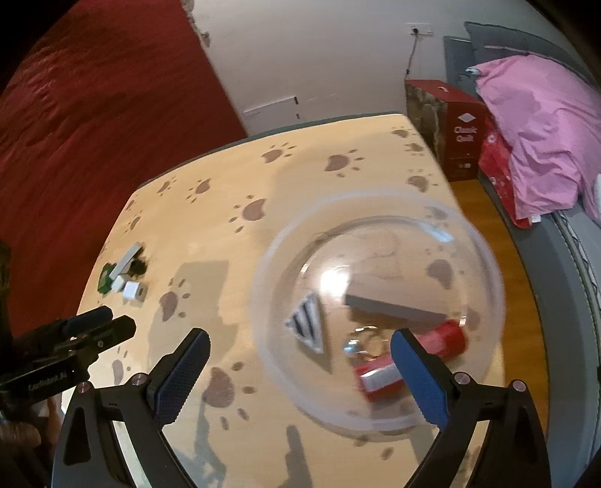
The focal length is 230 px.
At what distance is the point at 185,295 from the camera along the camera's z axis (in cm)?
27.6

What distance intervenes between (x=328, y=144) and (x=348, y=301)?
0.290m

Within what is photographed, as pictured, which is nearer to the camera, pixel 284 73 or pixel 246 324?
pixel 246 324

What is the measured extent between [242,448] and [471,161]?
1518 millimetres

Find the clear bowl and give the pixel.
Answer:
(263,277)

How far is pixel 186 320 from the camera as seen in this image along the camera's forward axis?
255 millimetres

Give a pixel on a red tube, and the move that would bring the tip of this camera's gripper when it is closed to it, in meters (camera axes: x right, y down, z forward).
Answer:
[380, 376], offset (0.053, 0.041, 0.013)

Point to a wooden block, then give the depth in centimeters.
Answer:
(390, 308), 17.5 centimeters

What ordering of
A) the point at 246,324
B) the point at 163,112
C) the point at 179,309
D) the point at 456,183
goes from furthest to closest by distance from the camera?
the point at 456,183 > the point at 163,112 > the point at 179,309 > the point at 246,324

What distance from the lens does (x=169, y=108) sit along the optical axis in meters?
0.732

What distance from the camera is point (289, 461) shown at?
0.148 meters

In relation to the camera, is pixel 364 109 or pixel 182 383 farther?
pixel 364 109

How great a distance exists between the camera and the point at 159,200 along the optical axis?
0.448 meters

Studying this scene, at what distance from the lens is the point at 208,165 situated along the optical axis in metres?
0.445

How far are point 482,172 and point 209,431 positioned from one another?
1.561 m

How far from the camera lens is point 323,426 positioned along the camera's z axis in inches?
6.32

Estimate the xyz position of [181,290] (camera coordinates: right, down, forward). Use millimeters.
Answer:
(-162, 34, 282)

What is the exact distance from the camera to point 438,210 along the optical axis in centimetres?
20.5

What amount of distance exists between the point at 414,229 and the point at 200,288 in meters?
0.264

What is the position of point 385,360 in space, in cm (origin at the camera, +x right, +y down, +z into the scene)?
(6.0, 6.9, 14.9)
